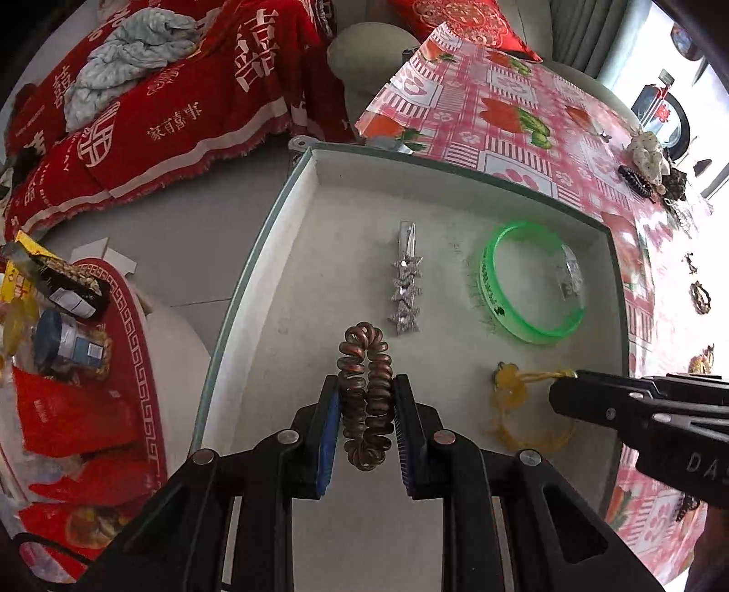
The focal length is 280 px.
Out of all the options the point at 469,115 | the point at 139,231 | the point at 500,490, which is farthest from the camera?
the point at 139,231

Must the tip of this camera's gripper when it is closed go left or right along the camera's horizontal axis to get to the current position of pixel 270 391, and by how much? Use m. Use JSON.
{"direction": "left", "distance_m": 0.049}

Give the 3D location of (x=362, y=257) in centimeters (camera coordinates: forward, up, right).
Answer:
(15.6, 3.0, -0.3)

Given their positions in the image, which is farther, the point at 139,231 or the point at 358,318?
the point at 139,231

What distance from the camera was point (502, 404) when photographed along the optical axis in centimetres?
12.6

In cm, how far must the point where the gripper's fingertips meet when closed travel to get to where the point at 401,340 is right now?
2.8

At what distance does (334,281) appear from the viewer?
5.97 inches

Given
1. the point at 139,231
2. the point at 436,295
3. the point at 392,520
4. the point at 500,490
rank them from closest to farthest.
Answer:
the point at 500,490 → the point at 392,520 → the point at 436,295 → the point at 139,231

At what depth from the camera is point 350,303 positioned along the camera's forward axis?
0.15 meters

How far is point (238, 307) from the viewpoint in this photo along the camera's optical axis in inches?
4.55

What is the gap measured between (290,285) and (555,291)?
0.16m

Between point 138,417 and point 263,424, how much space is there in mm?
365

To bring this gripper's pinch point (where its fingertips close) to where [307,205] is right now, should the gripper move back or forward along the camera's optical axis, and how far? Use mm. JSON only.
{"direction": "forward", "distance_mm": 32}

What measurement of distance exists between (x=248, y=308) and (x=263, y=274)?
0.063 ft

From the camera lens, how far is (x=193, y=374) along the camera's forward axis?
462 millimetres

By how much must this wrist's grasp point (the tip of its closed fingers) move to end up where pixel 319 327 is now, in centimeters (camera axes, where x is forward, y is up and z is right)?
(1.3, 2.7, -2.5)

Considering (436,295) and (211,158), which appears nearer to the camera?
(436,295)

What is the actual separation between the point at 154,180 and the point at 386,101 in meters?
1.03

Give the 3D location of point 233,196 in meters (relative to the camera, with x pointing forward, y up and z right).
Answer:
(0.831, 0.395, -0.459)

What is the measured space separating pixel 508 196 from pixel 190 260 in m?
0.91

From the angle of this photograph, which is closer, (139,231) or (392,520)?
(392,520)

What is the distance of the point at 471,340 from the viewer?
0.14m

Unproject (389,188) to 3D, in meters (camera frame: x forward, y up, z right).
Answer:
(0.163, 0.077, 0.014)

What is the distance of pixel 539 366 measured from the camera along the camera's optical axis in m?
0.13

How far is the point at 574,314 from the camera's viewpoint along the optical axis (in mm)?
139

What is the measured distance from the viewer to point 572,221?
0.14 meters

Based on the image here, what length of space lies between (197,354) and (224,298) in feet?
0.83
